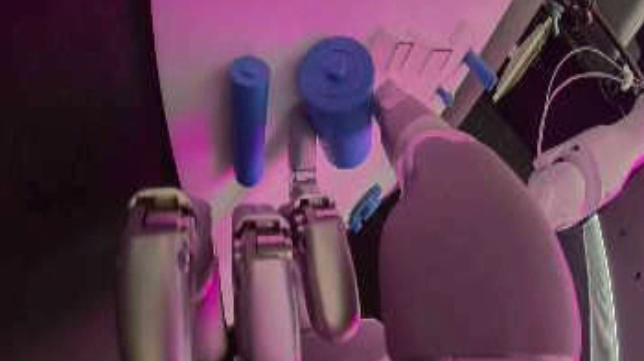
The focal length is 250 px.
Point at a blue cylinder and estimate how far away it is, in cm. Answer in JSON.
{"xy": [251, 78], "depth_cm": 7.5}
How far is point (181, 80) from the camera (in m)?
0.067
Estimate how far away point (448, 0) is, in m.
0.158
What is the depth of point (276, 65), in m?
0.096
